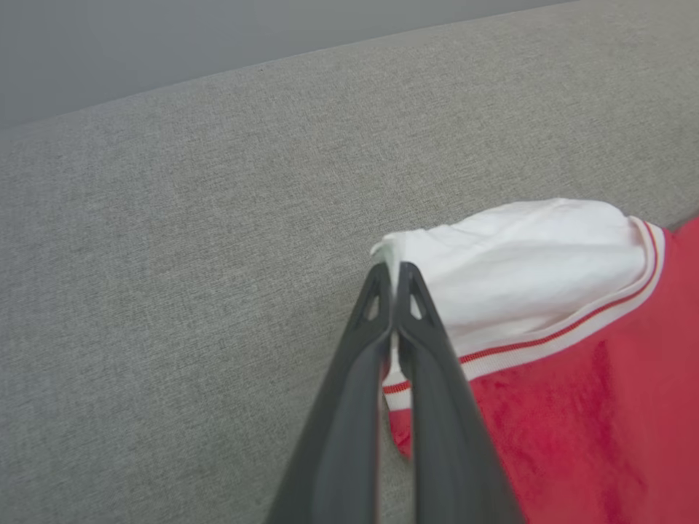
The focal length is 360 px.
How far is the plain grey backdrop located at (x=135, y=44) from where the picture was taken?
~37.3 centimetres

Please report the distance between the lens and the spot at pixel (x=10, y=363).
~17.1 centimetres

What's the distance to the spot at pixel (x=509, y=329) from the camera position?
~14.1 centimetres

Find the depth of the spot at pixel (x=605, y=247).
~13.7 centimetres

What is the depth value of the spot at pixel (x=258, y=287)?
~18.3 centimetres

Depth reading at the spot at pixel (x=140, y=30)?
~36.4 centimetres

Which has the lower depth value, the spot at pixel (x=261, y=223) or the spot at pixel (x=448, y=87)?
the spot at pixel (x=261, y=223)

